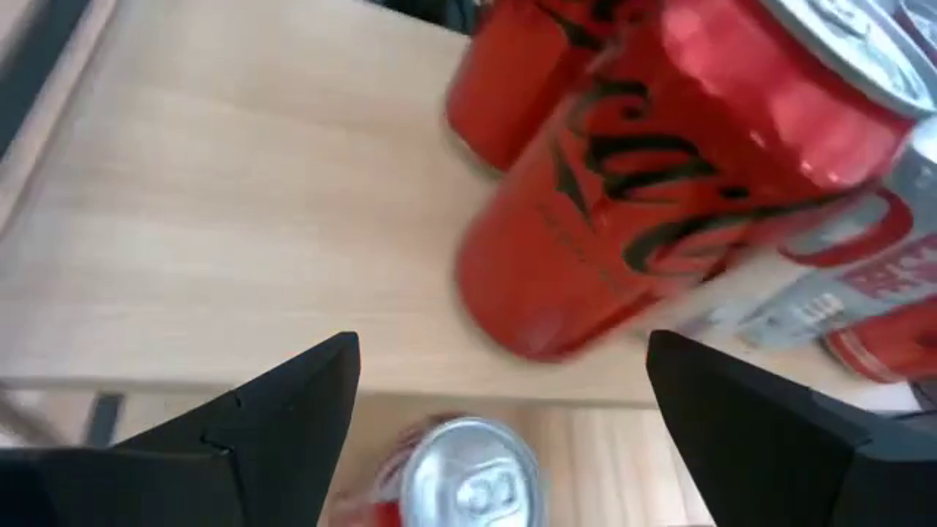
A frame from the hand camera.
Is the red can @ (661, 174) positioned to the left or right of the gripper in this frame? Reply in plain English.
Right for the red can @ (661, 174).
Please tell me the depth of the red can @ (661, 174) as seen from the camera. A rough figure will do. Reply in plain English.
That's 4 inches.
